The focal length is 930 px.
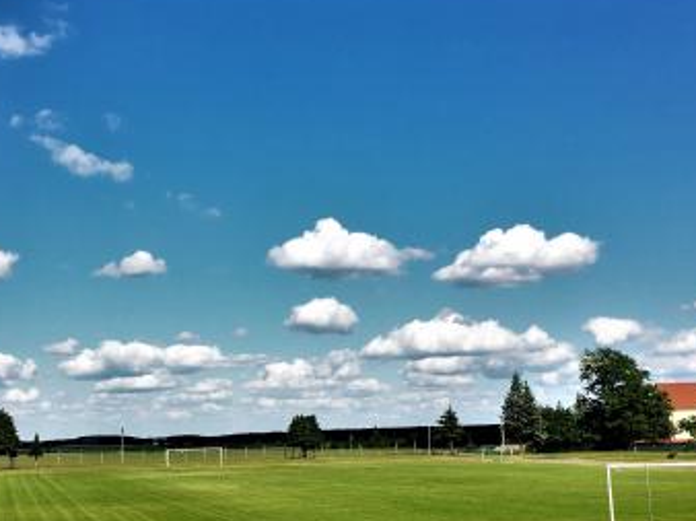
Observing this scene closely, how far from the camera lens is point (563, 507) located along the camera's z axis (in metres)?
51.6

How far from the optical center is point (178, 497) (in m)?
64.2

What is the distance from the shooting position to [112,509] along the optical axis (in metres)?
54.6

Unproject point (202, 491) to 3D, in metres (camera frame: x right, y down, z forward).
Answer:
(-11.14, 17.74, 70.21)

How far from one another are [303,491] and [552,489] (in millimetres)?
17569

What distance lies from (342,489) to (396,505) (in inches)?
637

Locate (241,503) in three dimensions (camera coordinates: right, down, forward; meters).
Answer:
(-6.70, 15.35, 57.89)

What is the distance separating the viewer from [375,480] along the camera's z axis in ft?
260

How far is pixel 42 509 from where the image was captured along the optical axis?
5484cm

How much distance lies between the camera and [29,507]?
5640 centimetres

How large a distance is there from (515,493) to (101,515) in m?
27.2

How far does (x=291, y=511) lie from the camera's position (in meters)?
51.4

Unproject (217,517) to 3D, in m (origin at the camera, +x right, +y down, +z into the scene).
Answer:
(-6.97, 13.73, 48.77)

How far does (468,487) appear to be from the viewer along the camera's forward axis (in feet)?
226

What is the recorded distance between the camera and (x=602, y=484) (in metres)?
69.3
